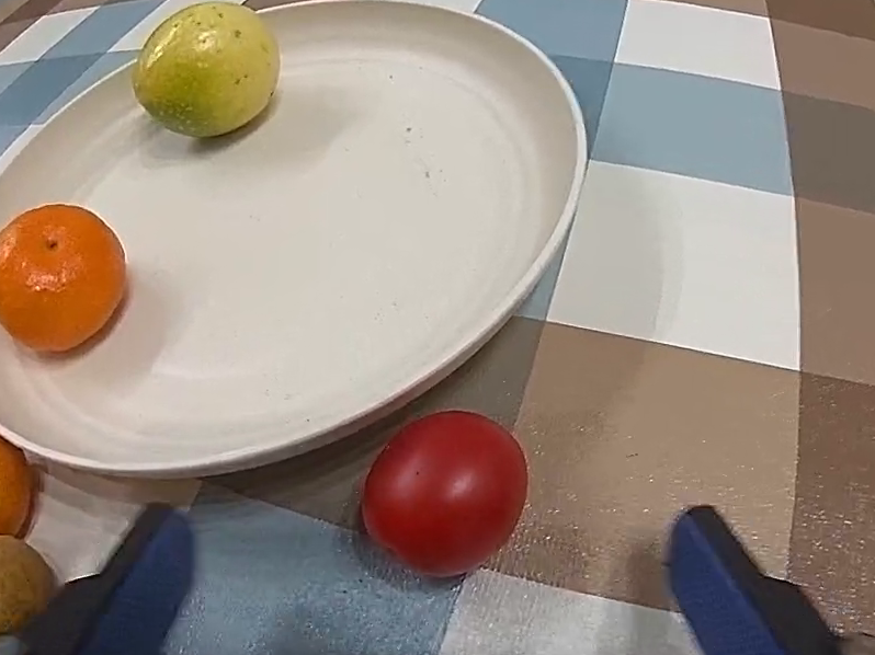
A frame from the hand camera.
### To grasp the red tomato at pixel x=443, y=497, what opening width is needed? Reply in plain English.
28 mm

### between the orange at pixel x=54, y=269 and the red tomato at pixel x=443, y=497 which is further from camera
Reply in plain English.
The orange is deeper.

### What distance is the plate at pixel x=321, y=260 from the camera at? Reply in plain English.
It's about 185 mm away.

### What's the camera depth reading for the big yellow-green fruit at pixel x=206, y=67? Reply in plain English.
Approximately 196 mm.

